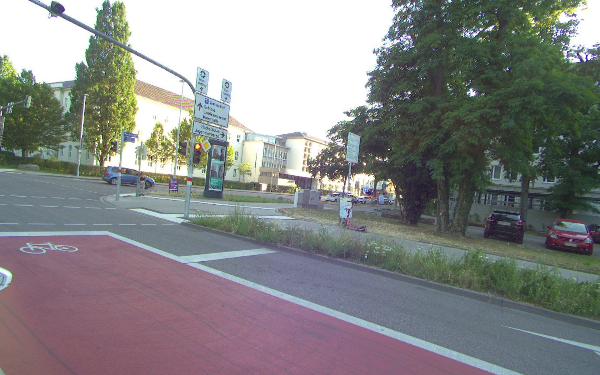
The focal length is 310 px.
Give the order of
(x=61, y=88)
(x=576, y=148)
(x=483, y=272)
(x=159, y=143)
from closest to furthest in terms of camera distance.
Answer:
(x=483, y=272) → (x=576, y=148) → (x=159, y=143) → (x=61, y=88)

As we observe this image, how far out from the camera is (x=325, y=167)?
129ft

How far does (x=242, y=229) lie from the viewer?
9.82m

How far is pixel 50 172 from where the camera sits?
34114 millimetres

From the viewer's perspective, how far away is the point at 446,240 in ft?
41.5

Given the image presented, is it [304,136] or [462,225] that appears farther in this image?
[304,136]

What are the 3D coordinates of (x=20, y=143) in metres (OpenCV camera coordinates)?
(-32.05, -5.74, 35.24)

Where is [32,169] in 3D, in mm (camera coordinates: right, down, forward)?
(-29006, -2785, 33260)

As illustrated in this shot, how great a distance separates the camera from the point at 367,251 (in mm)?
8252

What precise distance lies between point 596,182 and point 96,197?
36653mm

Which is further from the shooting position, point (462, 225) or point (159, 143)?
point (159, 143)

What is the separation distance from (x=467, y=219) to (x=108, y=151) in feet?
133

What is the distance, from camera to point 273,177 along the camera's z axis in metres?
65.2

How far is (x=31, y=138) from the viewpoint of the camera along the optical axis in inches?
1395

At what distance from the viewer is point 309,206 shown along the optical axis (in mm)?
23796

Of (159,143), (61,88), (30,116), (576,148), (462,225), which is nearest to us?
(462,225)

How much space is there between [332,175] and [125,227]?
2996 cm

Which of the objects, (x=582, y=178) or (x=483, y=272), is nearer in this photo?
(x=483, y=272)

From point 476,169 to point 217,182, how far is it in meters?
17.7

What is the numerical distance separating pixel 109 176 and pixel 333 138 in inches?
1048

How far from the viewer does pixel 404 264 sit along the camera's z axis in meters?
7.30

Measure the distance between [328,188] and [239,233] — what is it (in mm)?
69326

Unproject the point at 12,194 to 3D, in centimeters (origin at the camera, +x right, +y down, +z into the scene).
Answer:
(-1235, -5, 1321)
